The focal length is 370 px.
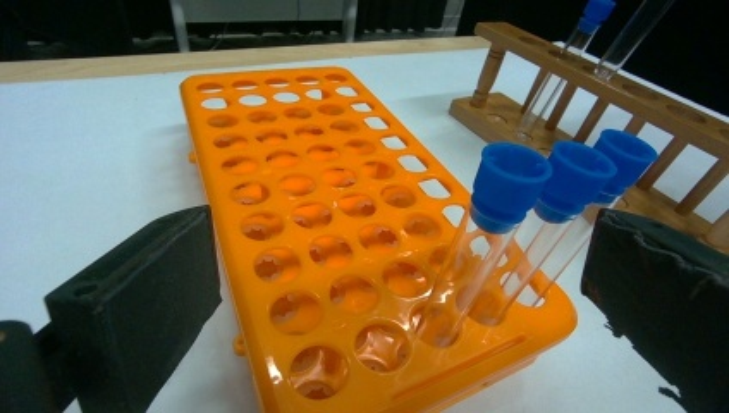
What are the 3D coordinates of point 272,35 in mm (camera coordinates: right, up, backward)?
(-519, 972, -2102)

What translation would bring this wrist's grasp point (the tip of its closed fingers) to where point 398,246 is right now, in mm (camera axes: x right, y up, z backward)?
(5, -10, -49)

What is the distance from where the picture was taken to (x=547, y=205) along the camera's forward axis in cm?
10.3

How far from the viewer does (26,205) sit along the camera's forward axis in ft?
0.699

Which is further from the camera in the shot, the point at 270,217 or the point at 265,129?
the point at 265,129

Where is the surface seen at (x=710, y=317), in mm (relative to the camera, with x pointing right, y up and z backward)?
(56, -18, -60)

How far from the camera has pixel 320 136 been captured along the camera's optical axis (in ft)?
0.716

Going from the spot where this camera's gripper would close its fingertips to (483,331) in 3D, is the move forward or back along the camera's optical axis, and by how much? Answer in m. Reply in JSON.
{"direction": "forward", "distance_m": 0.023}

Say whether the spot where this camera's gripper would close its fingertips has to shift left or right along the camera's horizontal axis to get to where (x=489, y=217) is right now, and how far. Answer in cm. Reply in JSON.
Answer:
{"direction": "right", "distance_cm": 2.2}

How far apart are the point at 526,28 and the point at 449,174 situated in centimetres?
136.1

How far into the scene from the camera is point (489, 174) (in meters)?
0.088

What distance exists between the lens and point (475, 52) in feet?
1.695

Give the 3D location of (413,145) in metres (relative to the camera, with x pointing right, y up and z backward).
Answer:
(0.030, 0.037, -0.225)

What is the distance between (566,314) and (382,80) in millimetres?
323

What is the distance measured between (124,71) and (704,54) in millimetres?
1159

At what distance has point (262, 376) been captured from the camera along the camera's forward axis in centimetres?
11.6

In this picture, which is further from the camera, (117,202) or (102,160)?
(102,160)

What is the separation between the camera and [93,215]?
0.214 m

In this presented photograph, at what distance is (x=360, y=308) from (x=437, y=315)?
2.9 cm

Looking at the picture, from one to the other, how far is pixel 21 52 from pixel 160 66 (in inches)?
64.34

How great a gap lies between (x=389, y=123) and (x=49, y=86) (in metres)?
0.290

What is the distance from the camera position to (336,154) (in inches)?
8.29

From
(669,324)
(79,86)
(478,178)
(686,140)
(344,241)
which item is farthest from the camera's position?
(79,86)

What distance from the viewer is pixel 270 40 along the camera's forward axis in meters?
2.052

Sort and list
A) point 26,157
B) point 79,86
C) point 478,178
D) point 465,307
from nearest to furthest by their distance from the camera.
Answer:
point 478,178, point 465,307, point 26,157, point 79,86

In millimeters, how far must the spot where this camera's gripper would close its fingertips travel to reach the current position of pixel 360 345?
45

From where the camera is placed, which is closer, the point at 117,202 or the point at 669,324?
the point at 669,324
